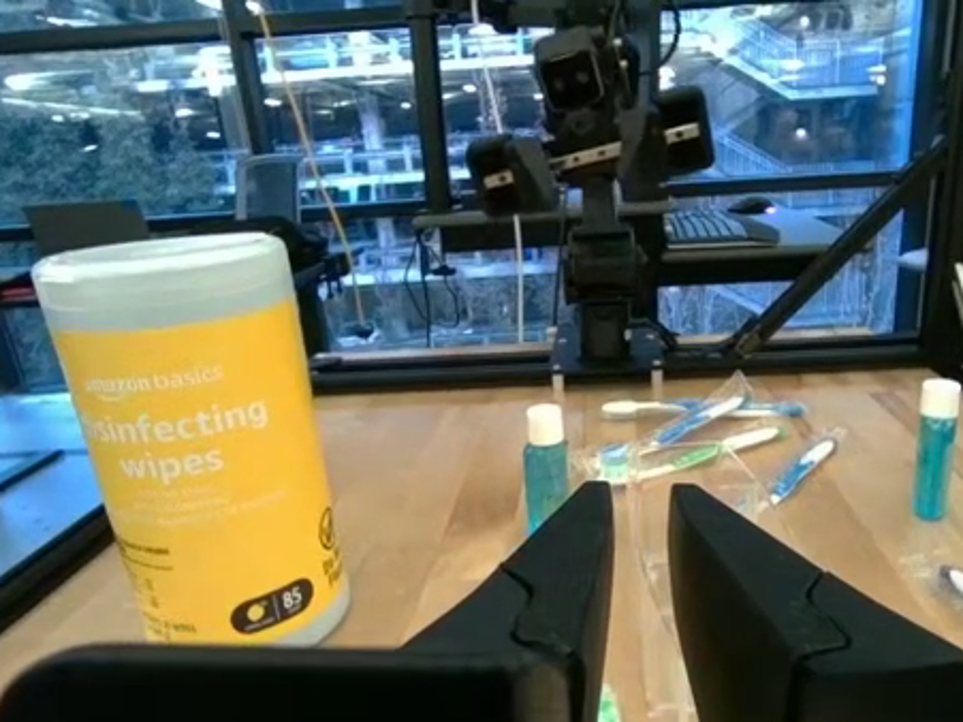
Question: Which wording, farther from or closer to, turns 'the white cap at [938, 406] is ___ the lens than the yellow cylindrical canister' into a correct statement?
Answer: farther from

Question: If you walked around to the far side and faced the camera, would the white cap at [938, 406] be on your right or left relative to the yellow cylindrical canister?
Answer: left

Question: Which edge of the image, right or left, should be trimmed inward to remove the white cap at [938, 406] while keeping the yellow cylindrical canister?
Answer: right

Question: Comparing closeness to the camera, which of these claims is a mistake: the yellow cylindrical canister is nearer or the white cap at [938, 406] is nearer?
Answer: the white cap is nearer

